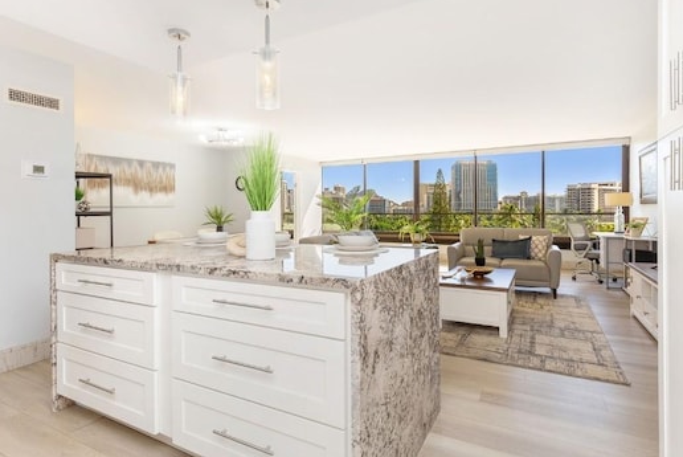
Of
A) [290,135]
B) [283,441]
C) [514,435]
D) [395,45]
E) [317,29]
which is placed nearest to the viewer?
[283,441]

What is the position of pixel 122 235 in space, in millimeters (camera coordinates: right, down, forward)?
(-3642, 99, 6272)

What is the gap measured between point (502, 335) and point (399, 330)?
2.29 m

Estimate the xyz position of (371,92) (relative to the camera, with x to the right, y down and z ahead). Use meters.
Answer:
(0.33, -1.55, 4.29)

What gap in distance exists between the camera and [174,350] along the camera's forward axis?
1.64 metres

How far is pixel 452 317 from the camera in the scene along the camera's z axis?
12.3ft

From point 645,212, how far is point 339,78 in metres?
5.12

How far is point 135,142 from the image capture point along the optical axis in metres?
6.50

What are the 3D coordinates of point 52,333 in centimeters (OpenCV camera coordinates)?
(-160, 58, 210)

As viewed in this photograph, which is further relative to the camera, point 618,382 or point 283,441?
point 618,382

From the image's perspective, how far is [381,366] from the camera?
1.41 m

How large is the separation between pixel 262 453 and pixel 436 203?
822 centimetres

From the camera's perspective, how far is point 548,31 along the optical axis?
2.78 m

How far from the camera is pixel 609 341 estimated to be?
11.0 ft

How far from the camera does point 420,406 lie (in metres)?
1.85

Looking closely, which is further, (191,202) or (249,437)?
(191,202)

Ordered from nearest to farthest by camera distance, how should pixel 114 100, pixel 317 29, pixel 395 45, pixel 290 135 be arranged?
pixel 317 29, pixel 395 45, pixel 114 100, pixel 290 135

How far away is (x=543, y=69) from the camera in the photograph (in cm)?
358

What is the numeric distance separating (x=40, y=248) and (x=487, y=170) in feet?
26.2

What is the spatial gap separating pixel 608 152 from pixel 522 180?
5.04 feet

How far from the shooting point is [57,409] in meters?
2.14

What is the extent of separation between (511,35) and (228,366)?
9.59ft

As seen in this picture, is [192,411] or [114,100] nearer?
[192,411]
